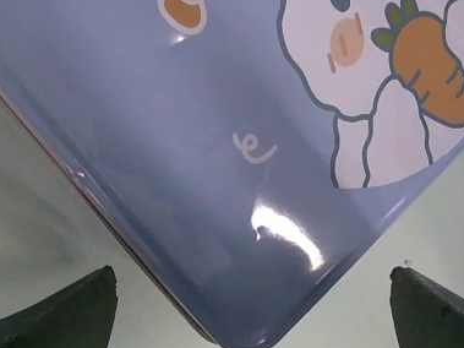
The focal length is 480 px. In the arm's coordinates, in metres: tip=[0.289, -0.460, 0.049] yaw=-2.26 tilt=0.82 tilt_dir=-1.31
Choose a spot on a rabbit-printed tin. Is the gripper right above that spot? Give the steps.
Rabbit-printed tin: pixel (250, 90)
Where the gripper would land: (250, 276)
Error right in the image ≈ -0.012 m
Error up in the image ≈ 0.056 m
Image right, in the arm's axes = (cos(yaw), sin(yaw)) = (cos(-2.26), sin(-2.26)) = (-0.636, -0.772)
Image up, in the arm's axes = (-sin(yaw), cos(yaw)) = (0.772, -0.636)
Move = error right × image right + error up × image up = -0.012 × (-0.636, -0.772) + 0.056 × (0.772, -0.636) = (0.051, -0.026) m
New position = tip + move = (0.289, -0.460) + (0.051, -0.026) = (0.340, -0.486) m
Length of the move = √(0.051² + (-0.026)²) = 0.057 m
Lined up (within 0.02 m)? 0.057 ≥ 0.02, so no
